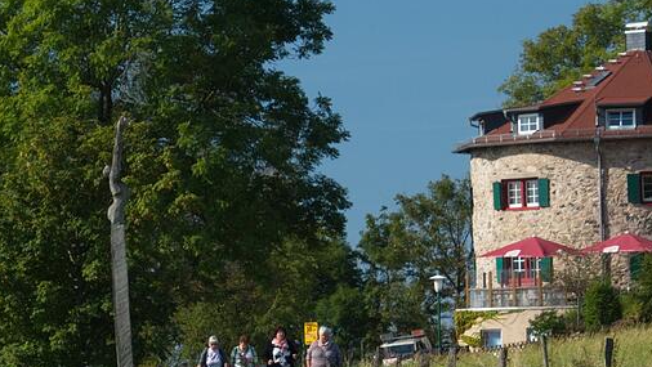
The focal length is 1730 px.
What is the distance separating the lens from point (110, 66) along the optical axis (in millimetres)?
42762

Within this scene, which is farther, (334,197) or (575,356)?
(334,197)

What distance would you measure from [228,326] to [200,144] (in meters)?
31.4

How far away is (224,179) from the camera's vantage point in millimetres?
41537

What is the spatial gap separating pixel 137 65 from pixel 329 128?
6.00m

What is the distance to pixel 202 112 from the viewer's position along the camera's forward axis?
4362cm

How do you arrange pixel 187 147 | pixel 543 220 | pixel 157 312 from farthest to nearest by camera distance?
1. pixel 543 220
2. pixel 187 147
3. pixel 157 312

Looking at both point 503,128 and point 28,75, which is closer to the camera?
point 28,75

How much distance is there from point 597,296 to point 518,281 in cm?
1299

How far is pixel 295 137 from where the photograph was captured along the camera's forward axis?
46.2 metres

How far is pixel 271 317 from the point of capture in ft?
242

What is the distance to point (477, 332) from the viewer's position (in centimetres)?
6746

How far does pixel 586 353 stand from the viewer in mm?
31885

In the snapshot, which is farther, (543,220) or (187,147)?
(543,220)

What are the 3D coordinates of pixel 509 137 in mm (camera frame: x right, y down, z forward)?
(7287, -1843, 68470)

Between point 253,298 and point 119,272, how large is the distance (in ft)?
138

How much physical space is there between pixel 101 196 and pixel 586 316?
25431 millimetres

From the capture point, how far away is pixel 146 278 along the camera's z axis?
3275 centimetres

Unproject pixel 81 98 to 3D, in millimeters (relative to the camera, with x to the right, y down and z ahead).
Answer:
(-6048, -2106, 43086)

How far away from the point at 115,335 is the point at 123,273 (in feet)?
8.35

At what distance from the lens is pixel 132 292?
1272 inches

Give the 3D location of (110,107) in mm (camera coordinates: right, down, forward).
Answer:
(-5521, -1944, 44474)

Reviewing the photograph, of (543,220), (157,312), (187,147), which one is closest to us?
(157,312)
